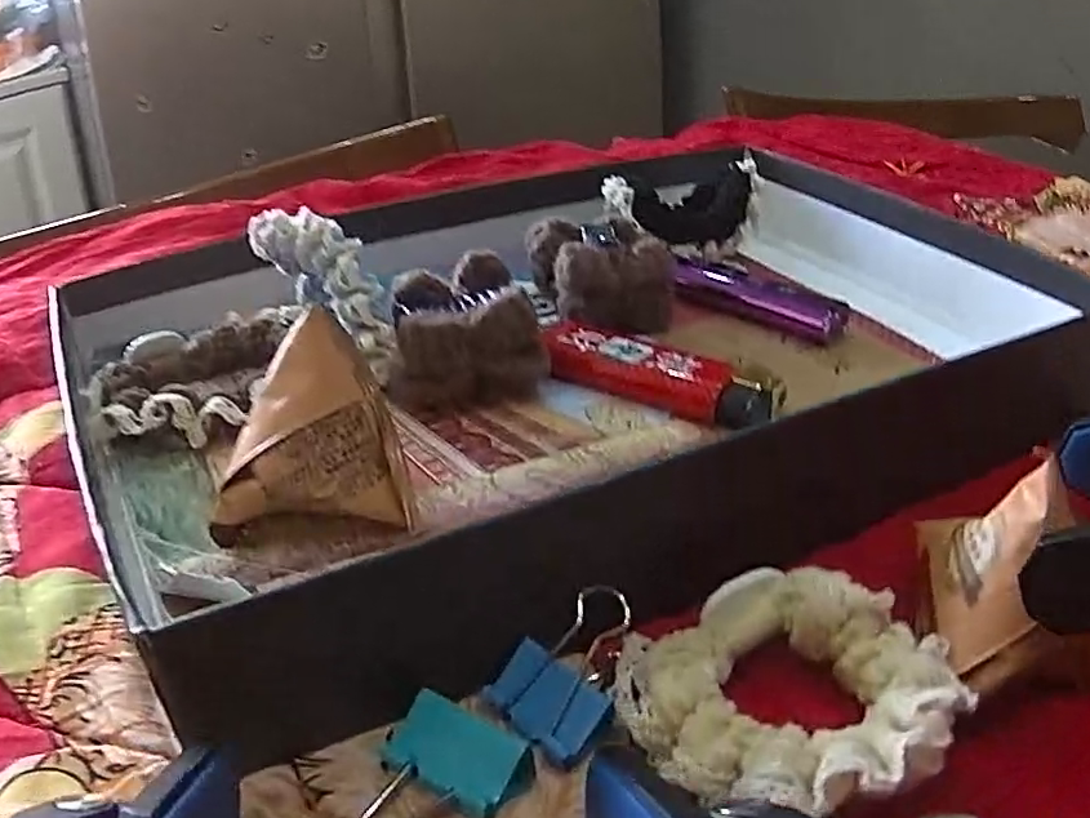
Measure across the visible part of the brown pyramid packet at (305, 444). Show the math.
Physical size ≈ 4.5 cm
Opposite edges: (295, 323), (311, 514)
Apparent size = √((311 − 295)² + (514 − 323)²) = 192 px
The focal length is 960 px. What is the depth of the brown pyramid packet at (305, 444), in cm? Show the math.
Depth = focal length × physical size / apparent size = 960 × 4.5 / 192 = 22.5 cm
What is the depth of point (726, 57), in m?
1.37
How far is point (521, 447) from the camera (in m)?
0.27
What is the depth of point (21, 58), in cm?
145.4
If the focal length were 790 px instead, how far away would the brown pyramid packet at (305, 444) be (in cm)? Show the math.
Depth = focal length × physical size / apparent size = 790 × 4.5 / 192 = 18.5 cm
